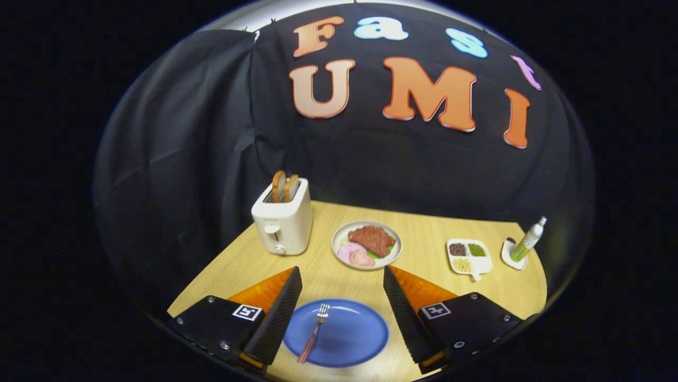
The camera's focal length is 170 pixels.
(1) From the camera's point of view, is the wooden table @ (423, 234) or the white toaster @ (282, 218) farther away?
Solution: The wooden table.
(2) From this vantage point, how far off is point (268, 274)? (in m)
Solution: About 0.384 m.
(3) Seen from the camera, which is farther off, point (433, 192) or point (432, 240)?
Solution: Point (433, 192).
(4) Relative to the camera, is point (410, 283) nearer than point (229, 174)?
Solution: Yes.
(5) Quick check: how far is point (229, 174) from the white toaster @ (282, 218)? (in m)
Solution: About 0.592 m.
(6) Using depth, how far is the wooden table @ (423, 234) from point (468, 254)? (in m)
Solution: About 0.183 m.
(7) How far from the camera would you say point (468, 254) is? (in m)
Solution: About 0.408 m.
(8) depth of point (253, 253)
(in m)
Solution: About 0.450 m.
